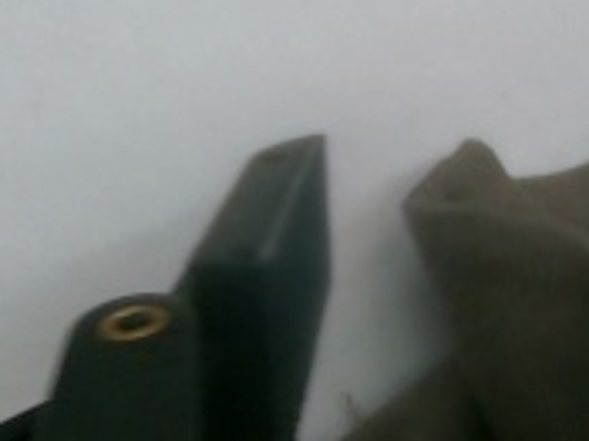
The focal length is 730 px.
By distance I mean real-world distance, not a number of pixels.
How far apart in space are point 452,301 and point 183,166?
0.184 feet

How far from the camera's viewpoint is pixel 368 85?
0.496ft

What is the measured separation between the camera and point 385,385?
11.9cm

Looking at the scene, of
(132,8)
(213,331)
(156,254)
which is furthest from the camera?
(132,8)

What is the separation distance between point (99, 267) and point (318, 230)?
0.146 feet

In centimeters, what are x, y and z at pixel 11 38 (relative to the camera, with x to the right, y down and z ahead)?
(-5.3, -3.5, 14.6)

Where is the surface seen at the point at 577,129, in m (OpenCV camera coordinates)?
(0.062, -0.020, 0.153)

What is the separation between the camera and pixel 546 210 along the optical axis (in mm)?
131

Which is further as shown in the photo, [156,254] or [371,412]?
[156,254]

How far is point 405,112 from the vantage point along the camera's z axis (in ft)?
0.489

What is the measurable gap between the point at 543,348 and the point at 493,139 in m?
0.060

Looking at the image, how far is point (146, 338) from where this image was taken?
70mm

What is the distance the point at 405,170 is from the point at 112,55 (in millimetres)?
61

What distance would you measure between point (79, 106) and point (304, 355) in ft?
0.241

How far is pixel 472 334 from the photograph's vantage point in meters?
0.108

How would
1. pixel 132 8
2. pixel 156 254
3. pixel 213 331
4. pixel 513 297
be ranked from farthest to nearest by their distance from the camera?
pixel 132 8, pixel 156 254, pixel 513 297, pixel 213 331

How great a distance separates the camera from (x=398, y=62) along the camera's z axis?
0.507 feet

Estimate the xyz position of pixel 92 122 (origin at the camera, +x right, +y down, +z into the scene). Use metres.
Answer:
(-0.036, -0.018, 0.141)

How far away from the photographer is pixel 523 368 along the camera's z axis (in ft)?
0.329

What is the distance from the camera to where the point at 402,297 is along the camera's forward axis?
126mm

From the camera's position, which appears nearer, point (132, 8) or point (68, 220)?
point (68, 220)

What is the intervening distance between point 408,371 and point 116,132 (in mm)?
69

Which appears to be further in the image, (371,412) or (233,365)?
(371,412)
